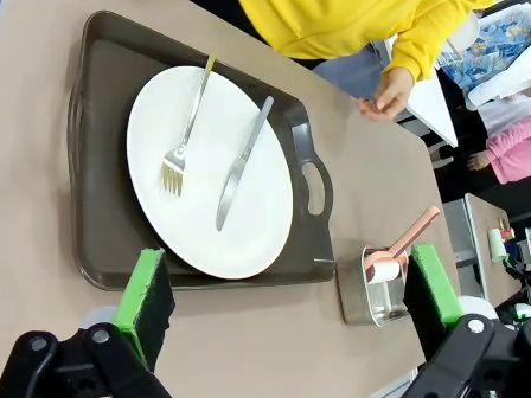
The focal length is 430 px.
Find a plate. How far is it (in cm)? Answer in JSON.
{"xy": [240, 251], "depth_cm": 47.7}
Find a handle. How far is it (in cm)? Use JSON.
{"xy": [210, 61], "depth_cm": 52.3}
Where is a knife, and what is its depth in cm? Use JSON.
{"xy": [237, 168], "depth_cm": 52.5}
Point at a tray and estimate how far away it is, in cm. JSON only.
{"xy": [123, 52], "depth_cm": 45.6}
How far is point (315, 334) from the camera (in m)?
0.55
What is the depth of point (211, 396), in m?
0.39
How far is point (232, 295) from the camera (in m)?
0.47
